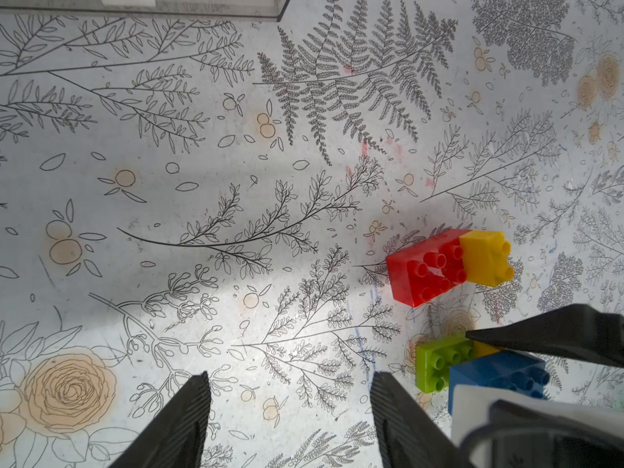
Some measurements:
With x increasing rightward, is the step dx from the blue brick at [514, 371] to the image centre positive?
No.

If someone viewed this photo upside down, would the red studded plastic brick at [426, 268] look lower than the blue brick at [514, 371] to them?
Yes.

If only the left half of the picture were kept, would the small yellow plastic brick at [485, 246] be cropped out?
Yes.

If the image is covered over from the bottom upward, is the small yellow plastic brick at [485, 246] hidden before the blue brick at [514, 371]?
No.

